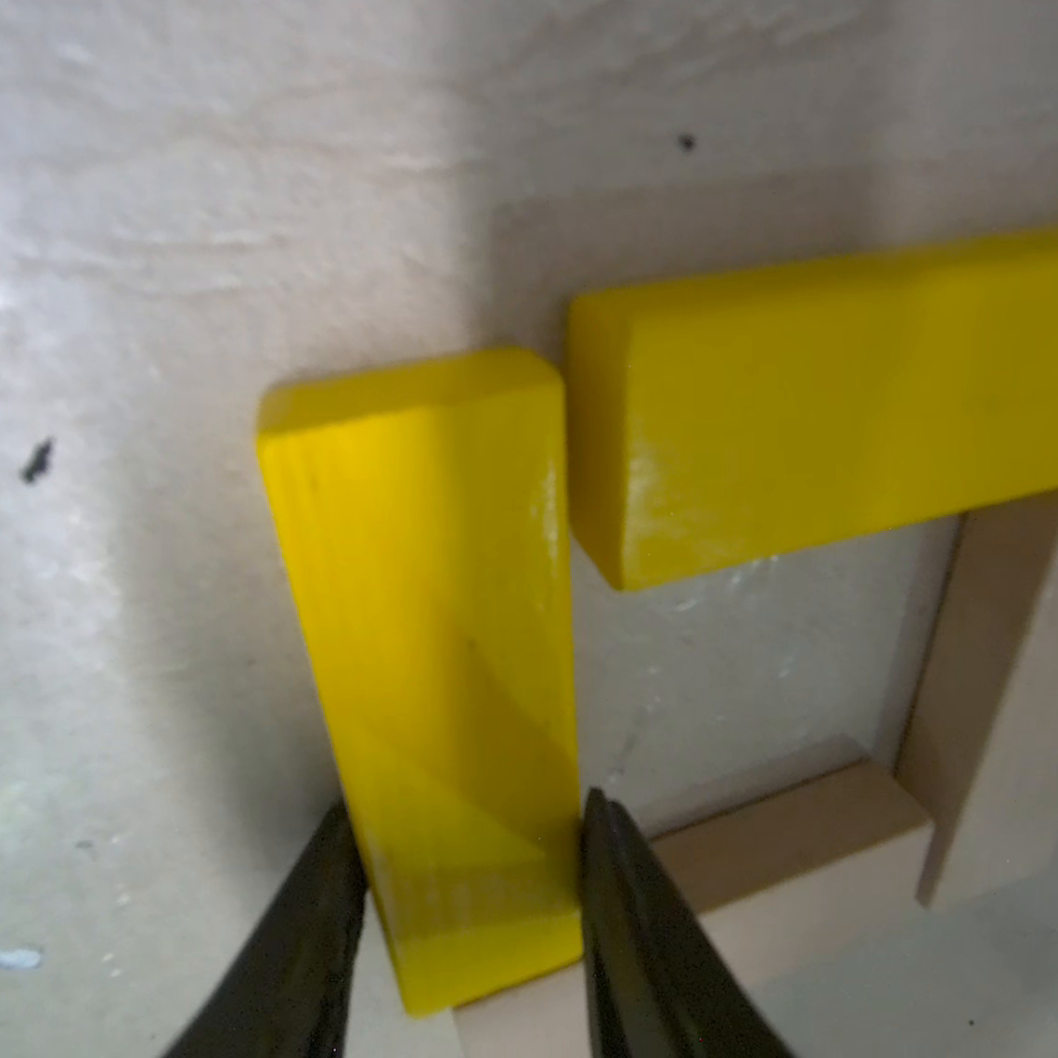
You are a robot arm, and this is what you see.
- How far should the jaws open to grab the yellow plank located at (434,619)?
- Around 2.9 centimetres, I'd say.
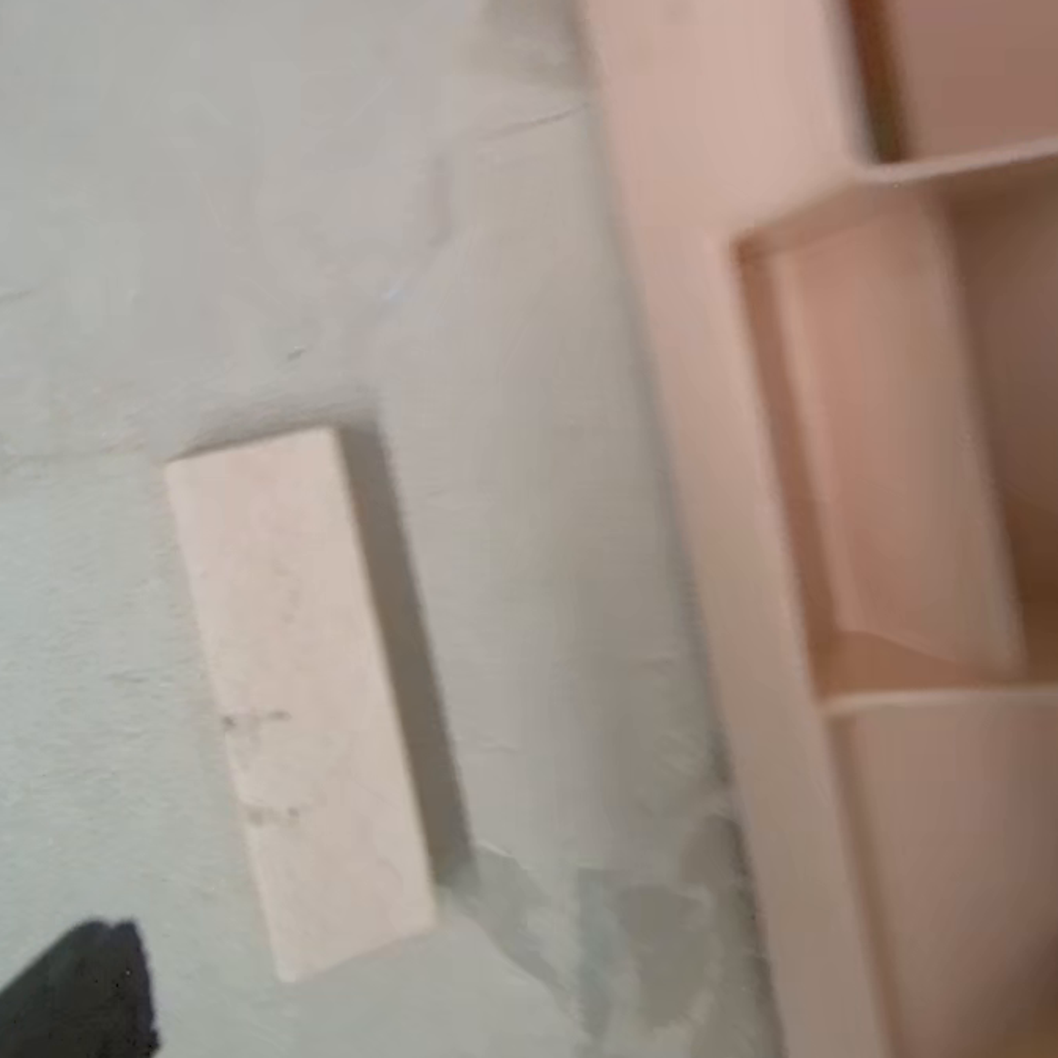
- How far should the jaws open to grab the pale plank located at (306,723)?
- Around 3.0 centimetres, I'd say.
